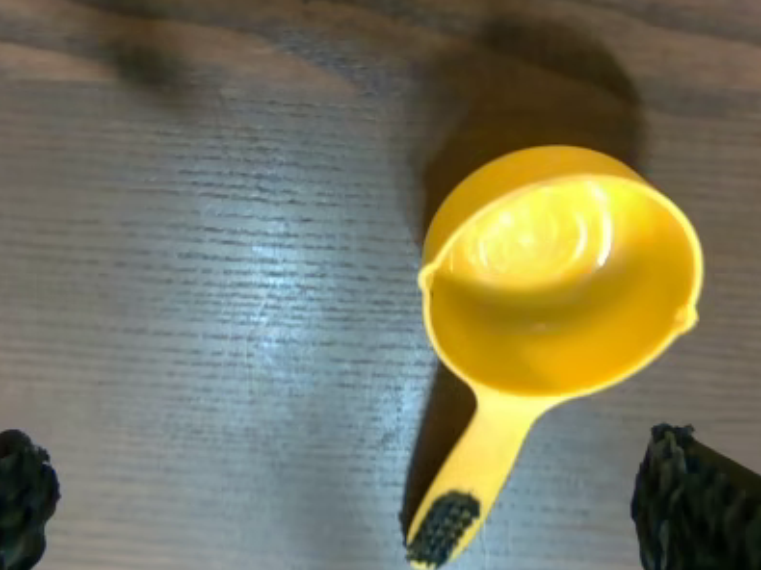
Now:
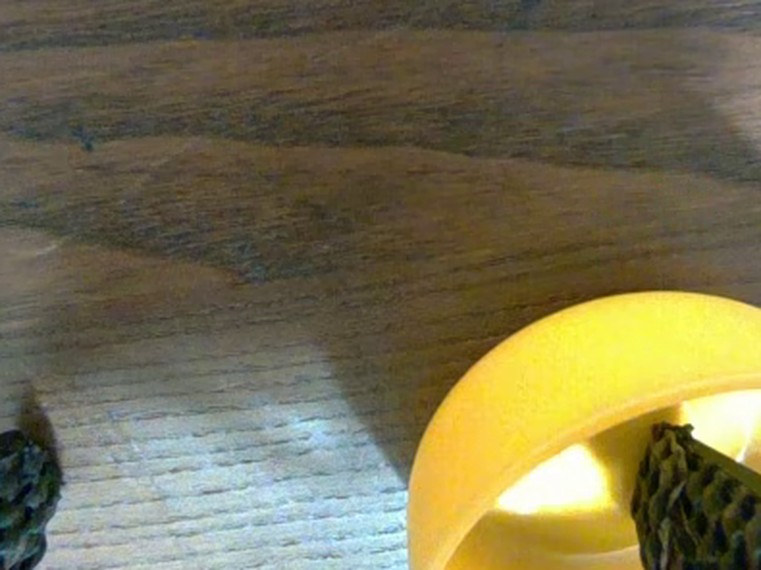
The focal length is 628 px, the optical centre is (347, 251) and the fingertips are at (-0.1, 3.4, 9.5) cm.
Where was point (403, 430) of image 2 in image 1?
[423, 204]
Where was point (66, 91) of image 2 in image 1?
out of view
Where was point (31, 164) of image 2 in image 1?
[273, 3]
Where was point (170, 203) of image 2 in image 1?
[338, 40]
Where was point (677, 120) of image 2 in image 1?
[599, 57]
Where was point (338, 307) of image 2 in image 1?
[408, 120]
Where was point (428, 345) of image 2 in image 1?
[449, 155]
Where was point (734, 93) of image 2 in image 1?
[630, 50]
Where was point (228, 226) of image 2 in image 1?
[364, 60]
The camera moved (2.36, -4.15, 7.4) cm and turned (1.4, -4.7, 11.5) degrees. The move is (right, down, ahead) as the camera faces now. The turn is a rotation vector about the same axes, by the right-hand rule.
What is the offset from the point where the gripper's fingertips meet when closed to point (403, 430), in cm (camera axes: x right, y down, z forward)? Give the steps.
Match in image 1: (423, 204)
Lens distortion: small
Without the rotation = (423, 204) rotated by (-1.4, 4.7, -11.5) degrees = (466, 199)
Shift in y = 199 - 430 = -231 px
Pixels from centre = 199 - 251 = -52 px
Depth = (focal length * move down - pixels from centre * move ahead) / shift = (628 * (-4.15) - (-52) * 7.4) / (-231) = (-2606.2 - (-384.8)) / (-231) = -2221.4 / (-231) = 9.6 cm
Right of the camera = (x - centre x) * depth / focal length = (403 - 347) * 9.6 / 628 = 0.9 cm
Down from the camera = (y - centre y) * depth / focal length = (430 - 251) * 9.6 / 628 = 2.7 cm
From the fingertips = (right, down, depth) - fingertips = (0.9, 2.7, 9.6) - (-0.1, 3.4, 9.5) = (1.0, -0.7, 0.1) cm
Between the fingers? yes
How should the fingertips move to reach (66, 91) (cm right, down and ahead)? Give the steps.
Match in image 1: out of view, so can't triangulate
Depth by eye: about 7.6 cm
Right of the camera = (x - centre x) * depth / focal length = (66 - 347) * 7.6 / 628 = -3.4 cm
Down from the camera = (y - centre y) * depth / focal length = (91 - 251) * 7.6 / 628 = -1.9 cm
From the fingertips = (right, down, depth) - fingertips = (-3.4, -1.9, 7.6) - (-0.1, 3.4, 9.5) = (-3.3, -5.3, -1.9) cm
Between the fingers? no
